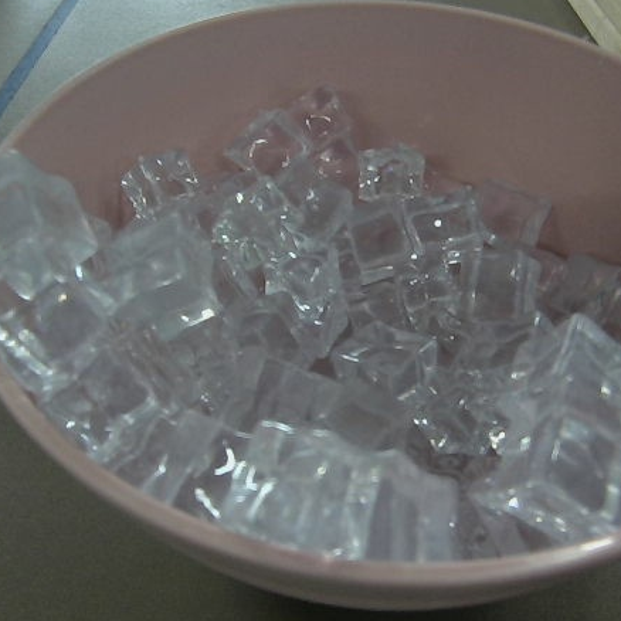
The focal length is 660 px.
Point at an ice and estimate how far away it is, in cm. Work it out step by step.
Pixel: (392, 170)
Opposite edges: (360, 174), (424, 169)
Span in pixels = √((424 - 360)² + (174 - 169)²) = 64 px
True span ≈ 2.3 cm
Distance from the camera = focal length × true span / span in pixels = 660 × 2.3 / 64 = 23.7 cm
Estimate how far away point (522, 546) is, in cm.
13.3
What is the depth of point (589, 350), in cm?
15.6
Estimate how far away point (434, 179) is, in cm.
24.8
